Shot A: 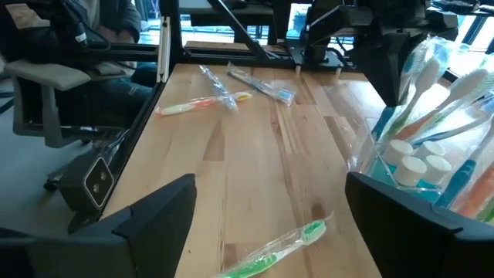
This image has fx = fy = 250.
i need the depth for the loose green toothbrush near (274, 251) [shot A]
It's roughly 24.8 cm from the lens.
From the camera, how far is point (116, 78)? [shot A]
It's 93.9 cm away.
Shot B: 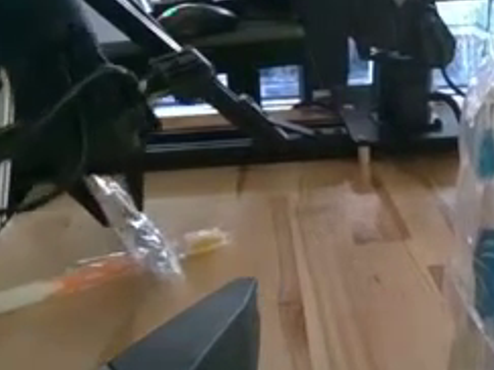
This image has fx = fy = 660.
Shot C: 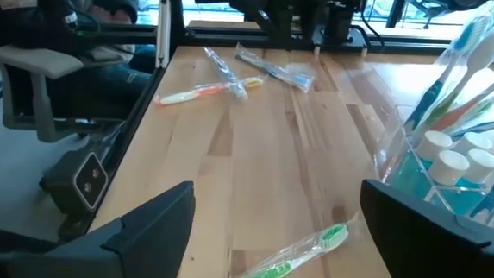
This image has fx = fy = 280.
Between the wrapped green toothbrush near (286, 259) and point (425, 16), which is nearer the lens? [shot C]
That would be the wrapped green toothbrush near (286, 259).
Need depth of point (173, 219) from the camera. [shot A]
Around 8.2 cm.
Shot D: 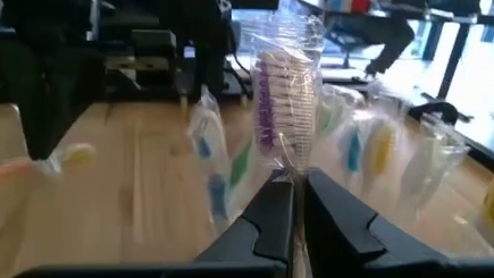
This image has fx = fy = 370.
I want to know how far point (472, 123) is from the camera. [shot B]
20.1 cm.
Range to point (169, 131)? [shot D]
Somewhere near 53.6 cm.
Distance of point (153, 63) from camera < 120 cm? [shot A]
yes
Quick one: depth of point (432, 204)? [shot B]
About 51.7 cm from the camera.
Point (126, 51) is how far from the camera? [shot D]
About 28.7 cm.
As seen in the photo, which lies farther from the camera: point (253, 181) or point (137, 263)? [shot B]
Probably point (253, 181).
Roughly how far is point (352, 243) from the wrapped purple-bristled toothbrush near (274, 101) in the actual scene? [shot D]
Straight line: 5.2 cm.
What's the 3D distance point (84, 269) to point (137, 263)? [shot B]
3.5 cm or so.
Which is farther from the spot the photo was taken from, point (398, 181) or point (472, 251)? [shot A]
Looks like point (398, 181).
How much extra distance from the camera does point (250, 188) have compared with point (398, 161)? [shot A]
Close to 7.1 cm.
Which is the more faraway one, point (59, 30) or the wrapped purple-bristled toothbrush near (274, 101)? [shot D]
I think point (59, 30).
